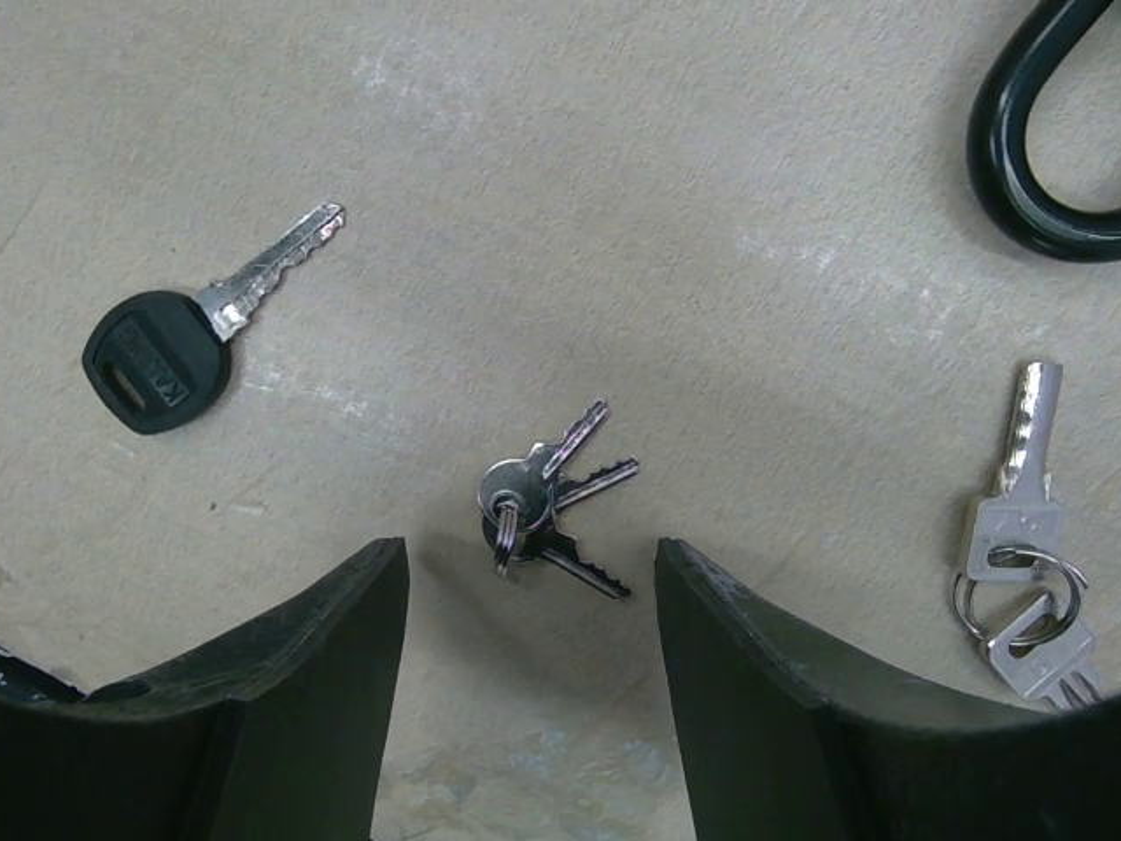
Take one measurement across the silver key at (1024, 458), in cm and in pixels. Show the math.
Actual size: about 4.0 cm
Edges: (1007, 580), (1039, 363)
Size in the image = sqrt((1039 - 1007)^2 + (580 - 363)^2) = 219 px
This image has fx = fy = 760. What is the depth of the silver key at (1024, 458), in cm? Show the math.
Depth = focal length * actual size / size in the image = 760 * 4.0 / 219 = 13.9 cm
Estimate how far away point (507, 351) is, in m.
0.147
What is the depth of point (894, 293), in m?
0.135
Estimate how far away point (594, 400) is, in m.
0.147
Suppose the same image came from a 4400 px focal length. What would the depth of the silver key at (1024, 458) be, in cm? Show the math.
Depth = focal length * actual size / size in the image = 4400 * 4.0 / 219 = 80.4 cm
